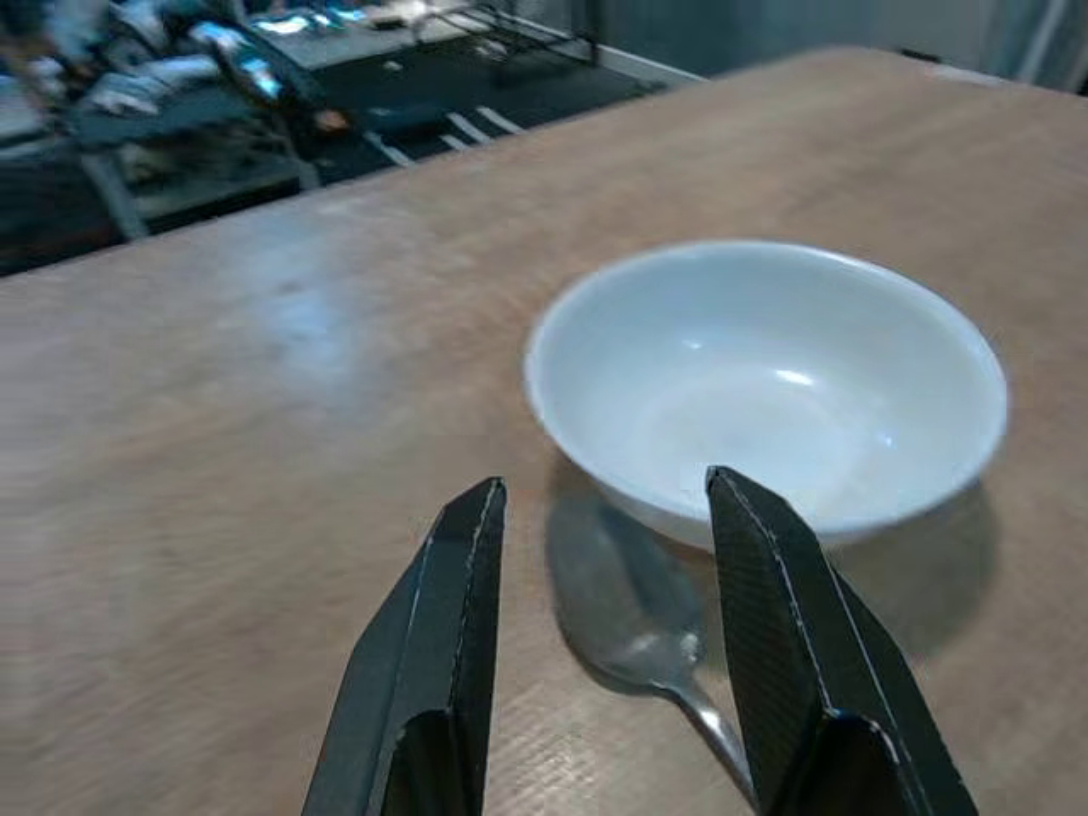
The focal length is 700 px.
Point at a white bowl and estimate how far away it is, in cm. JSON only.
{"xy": [806, 369], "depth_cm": 26.9}
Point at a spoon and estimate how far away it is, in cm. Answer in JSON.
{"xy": [629, 611], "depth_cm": 19.9}
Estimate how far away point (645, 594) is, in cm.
20.2
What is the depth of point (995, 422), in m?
0.198
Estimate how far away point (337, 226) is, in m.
0.442
